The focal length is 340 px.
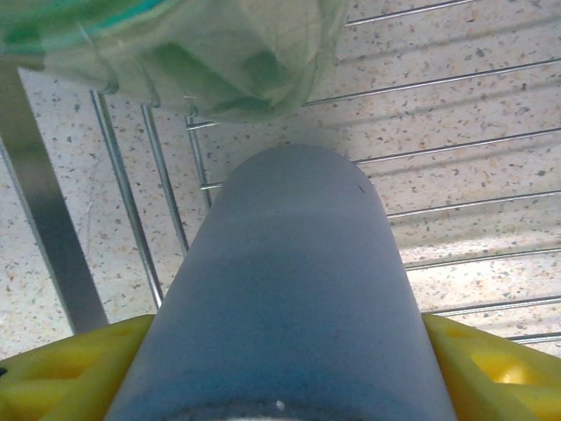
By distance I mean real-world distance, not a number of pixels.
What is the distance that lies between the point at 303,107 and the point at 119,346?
146 mm

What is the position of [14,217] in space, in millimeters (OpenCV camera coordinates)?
(-164, 5, 208)

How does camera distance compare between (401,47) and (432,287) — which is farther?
(432,287)

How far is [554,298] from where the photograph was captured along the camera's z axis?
0.675 ft

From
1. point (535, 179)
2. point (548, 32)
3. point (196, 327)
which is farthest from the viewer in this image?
point (535, 179)

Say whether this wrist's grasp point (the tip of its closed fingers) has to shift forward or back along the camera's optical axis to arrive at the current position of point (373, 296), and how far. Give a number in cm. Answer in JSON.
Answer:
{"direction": "back", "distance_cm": 1.8}

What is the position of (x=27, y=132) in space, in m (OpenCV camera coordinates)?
(-0.067, -0.020, 0.089)

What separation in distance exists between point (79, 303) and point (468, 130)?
0.630ft

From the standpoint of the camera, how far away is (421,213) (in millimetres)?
195

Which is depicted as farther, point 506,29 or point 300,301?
point 506,29

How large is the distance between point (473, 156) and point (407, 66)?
0.061 metres

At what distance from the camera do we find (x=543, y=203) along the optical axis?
190 millimetres

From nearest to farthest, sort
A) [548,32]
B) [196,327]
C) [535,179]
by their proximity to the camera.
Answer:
[196,327], [548,32], [535,179]

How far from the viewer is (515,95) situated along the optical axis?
0.175m

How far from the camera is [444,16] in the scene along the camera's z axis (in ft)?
0.547

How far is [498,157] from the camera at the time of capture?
184 mm

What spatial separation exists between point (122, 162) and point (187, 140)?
41 millimetres

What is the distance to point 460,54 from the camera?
0.561 feet

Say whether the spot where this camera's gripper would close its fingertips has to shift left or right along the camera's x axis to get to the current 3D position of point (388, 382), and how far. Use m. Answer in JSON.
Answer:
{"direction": "right", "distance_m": 0.016}

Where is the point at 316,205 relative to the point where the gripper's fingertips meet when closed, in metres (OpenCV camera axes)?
(0.010, -0.036, 0.012)

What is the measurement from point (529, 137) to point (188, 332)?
0.657ft

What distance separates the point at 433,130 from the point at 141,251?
0.601 ft

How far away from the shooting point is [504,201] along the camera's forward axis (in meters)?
0.191

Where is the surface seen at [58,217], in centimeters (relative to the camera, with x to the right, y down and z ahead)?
(-6.2, 0.2, 9.4)

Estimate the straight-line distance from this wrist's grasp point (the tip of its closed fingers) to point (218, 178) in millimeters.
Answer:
120

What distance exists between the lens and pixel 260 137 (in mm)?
188

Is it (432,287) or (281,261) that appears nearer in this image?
(281,261)
